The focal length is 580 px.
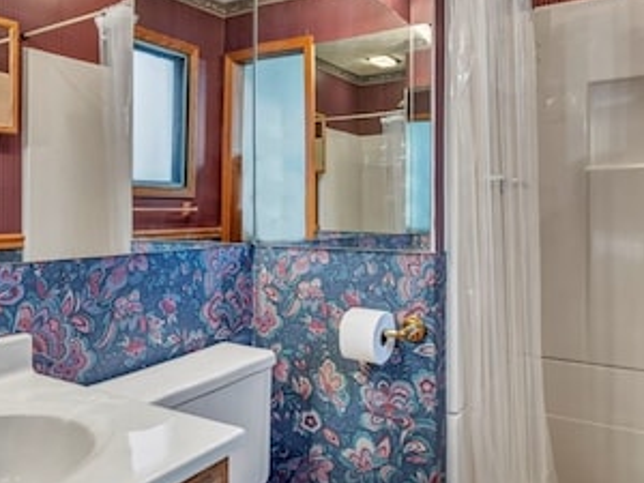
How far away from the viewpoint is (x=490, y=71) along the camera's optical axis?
5.45 ft

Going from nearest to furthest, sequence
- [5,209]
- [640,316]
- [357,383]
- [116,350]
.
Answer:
[5,209]
[116,350]
[357,383]
[640,316]

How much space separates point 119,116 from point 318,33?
70 centimetres

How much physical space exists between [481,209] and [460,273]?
19 cm

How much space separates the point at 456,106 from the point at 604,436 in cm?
134

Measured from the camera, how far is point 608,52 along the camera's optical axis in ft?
6.89

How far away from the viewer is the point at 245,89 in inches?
72.7

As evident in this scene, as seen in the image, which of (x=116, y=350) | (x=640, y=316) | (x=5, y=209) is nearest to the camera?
(x=5, y=209)

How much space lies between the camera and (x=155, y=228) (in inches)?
61.8

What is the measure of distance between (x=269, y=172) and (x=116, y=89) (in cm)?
59

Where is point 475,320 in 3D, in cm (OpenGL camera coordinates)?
(43, -22, -169)

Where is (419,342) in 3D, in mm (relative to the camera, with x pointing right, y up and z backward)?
(267, -282, -1656)

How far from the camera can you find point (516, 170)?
1.70m

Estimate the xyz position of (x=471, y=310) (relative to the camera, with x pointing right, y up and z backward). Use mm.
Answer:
(415, -194, -1686)

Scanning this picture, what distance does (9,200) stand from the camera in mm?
1177

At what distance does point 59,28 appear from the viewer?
4.17 ft

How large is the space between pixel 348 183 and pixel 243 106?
16.4 inches

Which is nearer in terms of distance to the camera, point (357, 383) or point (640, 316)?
point (357, 383)

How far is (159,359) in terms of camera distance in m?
1.55

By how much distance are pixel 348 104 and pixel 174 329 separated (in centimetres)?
84

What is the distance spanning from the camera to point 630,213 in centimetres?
210

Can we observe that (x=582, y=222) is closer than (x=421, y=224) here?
No
